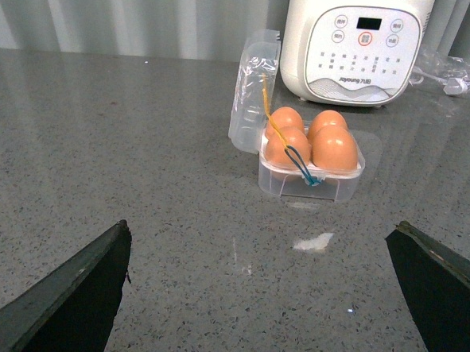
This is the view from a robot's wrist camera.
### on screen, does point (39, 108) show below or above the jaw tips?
above

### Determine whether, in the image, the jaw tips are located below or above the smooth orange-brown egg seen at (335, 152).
below

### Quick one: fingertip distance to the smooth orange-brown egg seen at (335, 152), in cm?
approx 20.3 centimeters

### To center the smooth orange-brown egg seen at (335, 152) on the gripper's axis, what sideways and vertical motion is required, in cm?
8.4 centimeters to the right, 6.2 centimeters down

